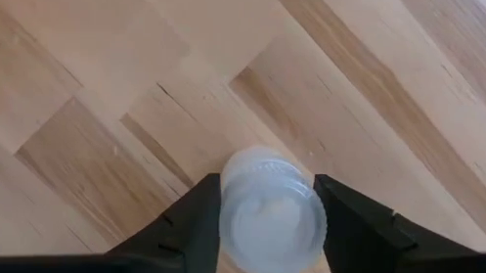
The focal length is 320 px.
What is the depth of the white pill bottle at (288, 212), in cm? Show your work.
Real size: about 3.0 cm
Opposite edges: (220, 211), (325, 214)
Size in pixels = sqrt((325 - 220)^2 + (214 - 211)^2) = 105 px
Distance from the camera = focal length * real size / size in pixels = 320 * 3.0 / 105 = 9.1 cm
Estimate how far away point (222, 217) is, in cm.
9.0
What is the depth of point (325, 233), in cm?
9.0
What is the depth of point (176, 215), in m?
0.074
